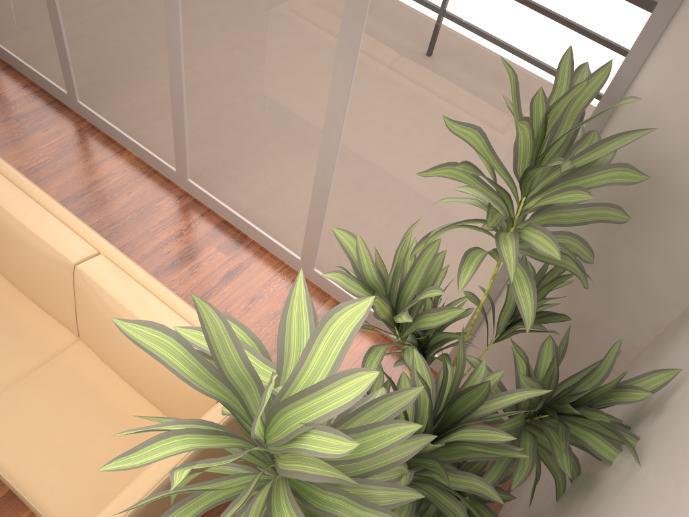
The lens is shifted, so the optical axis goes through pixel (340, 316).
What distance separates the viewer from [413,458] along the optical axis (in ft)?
5.49

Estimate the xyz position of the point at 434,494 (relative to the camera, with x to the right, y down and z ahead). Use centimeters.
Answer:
(27, 52, 172)

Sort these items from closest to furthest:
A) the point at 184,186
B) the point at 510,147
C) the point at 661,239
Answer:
the point at 661,239 < the point at 510,147 < the point at 184,186

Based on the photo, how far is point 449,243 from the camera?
8.85 ft

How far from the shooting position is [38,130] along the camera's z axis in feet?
12.9

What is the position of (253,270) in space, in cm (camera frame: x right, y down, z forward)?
(-52, -27, 355)

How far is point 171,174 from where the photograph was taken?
12.4 feet

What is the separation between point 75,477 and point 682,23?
252 cm

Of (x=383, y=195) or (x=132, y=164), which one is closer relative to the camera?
(x=383, y=195)

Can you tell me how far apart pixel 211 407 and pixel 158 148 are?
2.12 metres

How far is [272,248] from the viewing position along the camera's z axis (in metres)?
3.59

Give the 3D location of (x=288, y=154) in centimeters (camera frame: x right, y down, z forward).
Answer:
(-26, -82, 300)

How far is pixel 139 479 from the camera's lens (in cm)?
194

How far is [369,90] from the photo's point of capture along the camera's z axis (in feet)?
8.07

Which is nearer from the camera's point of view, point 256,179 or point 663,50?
point 663,50

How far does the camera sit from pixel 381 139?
2.58 m

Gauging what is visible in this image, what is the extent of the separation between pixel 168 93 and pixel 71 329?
1482 mm

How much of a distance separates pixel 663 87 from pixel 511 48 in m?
0.50

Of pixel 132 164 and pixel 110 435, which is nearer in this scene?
pixel 110 435

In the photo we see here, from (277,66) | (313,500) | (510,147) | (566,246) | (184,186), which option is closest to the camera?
(313,500)

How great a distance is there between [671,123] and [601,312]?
0.82m

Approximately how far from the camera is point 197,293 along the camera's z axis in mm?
3383

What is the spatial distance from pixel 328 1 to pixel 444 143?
716mm
